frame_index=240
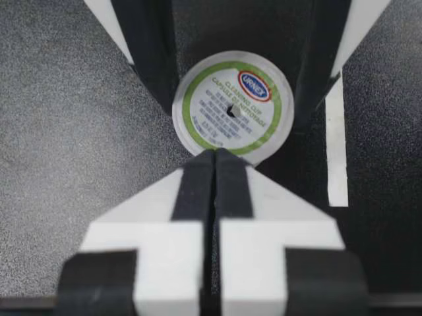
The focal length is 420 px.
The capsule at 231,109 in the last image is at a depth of 0.17 m.
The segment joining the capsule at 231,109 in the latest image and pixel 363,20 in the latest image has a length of 0.07 m.
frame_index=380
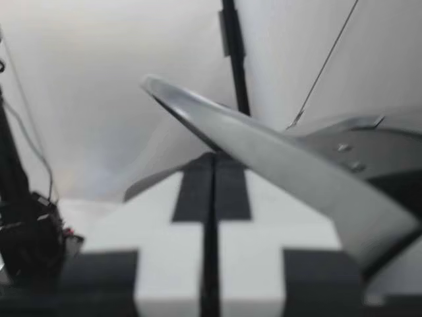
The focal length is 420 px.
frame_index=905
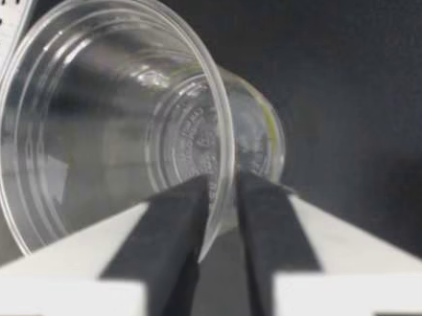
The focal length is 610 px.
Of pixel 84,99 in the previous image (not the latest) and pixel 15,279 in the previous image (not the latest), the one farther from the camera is pixel 84,99 in the previous image (not the latest).
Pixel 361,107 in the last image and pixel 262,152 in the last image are 0.04 m apart.
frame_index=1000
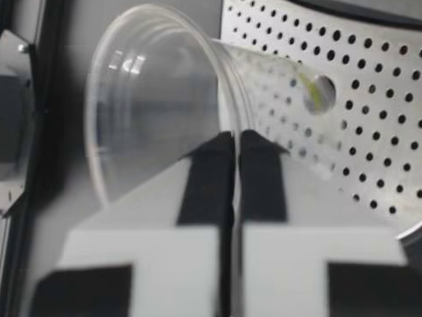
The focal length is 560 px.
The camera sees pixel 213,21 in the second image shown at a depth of 0.77 m.
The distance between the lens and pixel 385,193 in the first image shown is 0.20 m.
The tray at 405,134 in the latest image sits 0.21 m from the camera.
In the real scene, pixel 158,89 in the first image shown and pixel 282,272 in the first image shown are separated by 0.11 m, point to point.
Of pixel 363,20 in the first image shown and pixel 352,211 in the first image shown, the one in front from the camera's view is pixel 363,20 in the first image shown.
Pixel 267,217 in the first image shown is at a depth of 0.07 m.
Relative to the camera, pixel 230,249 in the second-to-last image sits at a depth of 0.24 m.
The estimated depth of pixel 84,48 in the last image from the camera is 0.54 m.
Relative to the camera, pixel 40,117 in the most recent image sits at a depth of 0.58 m.
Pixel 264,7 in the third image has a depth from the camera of 0.23 m.
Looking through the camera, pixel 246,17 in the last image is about 0.28 m away.
